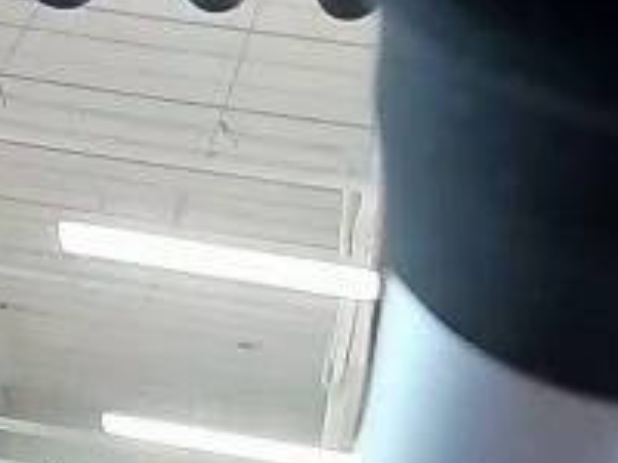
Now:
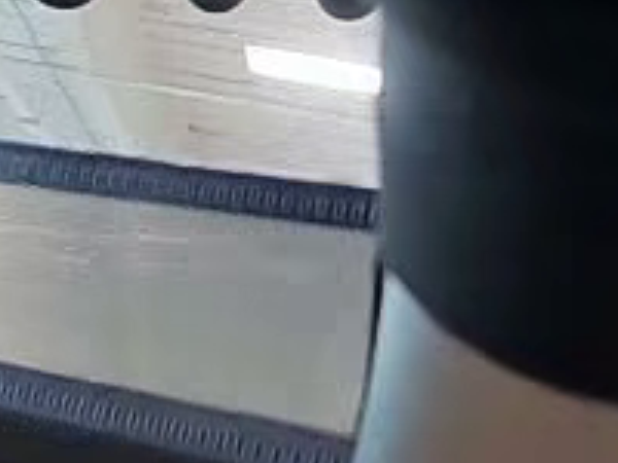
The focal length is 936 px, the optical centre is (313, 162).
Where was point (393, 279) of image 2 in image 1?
on the gripper
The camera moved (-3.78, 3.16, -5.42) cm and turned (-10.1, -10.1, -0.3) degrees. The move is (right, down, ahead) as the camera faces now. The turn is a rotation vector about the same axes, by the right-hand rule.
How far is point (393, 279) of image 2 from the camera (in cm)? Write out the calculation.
Same point in image 1: it moves with the camera, so can't triangulate
Depth by eye: about 6.8 cm
